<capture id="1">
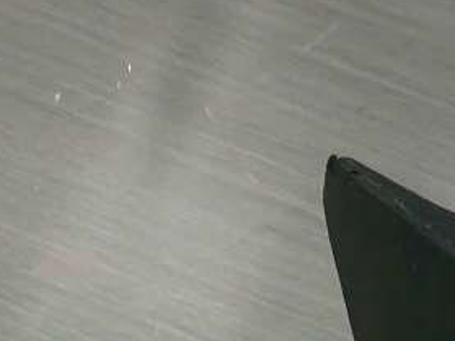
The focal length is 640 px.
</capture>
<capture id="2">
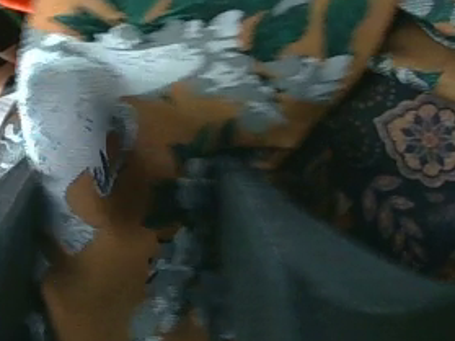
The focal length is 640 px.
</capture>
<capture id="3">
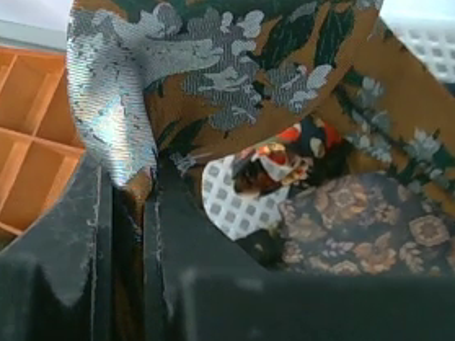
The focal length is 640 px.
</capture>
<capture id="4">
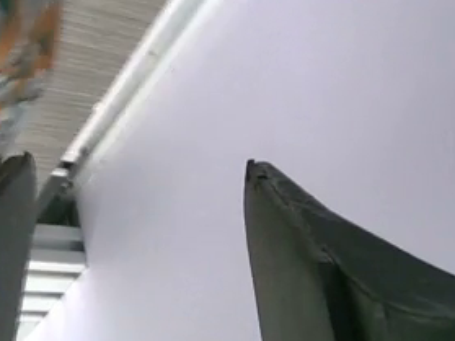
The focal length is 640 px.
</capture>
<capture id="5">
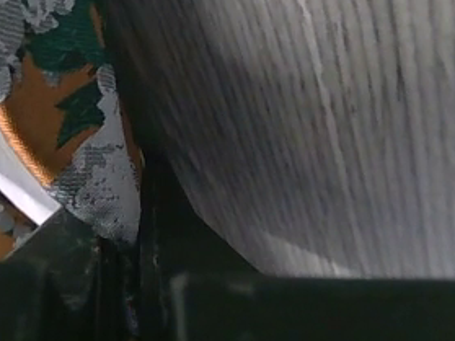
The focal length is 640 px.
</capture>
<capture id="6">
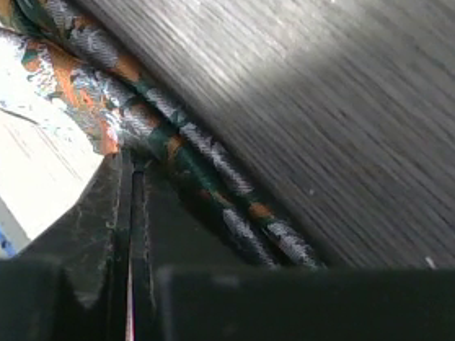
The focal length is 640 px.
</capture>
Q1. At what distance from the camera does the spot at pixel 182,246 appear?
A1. 9.1 centimeters

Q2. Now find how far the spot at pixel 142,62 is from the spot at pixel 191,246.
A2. 5.7 centimeters

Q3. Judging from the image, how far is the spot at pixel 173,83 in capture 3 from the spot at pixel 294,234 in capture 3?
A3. 27.0 centimeters

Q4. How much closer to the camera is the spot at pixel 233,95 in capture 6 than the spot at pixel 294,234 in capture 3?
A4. 28.7 centimeters

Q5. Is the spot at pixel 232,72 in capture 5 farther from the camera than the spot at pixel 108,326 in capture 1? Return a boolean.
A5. False

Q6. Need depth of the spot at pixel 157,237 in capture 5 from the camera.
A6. 9.5 centimeters

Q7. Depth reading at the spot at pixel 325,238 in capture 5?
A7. 13.2 centimeters

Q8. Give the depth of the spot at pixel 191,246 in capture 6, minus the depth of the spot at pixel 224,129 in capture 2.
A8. -2.6 centimeters

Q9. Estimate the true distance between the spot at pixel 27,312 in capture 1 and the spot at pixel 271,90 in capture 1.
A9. 21.0 centimeters

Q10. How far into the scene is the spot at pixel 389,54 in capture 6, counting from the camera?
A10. 8.5 centimeters

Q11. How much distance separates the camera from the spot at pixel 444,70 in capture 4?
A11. 20.8 centimeters

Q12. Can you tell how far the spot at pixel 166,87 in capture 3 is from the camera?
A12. 14.5 centimeters

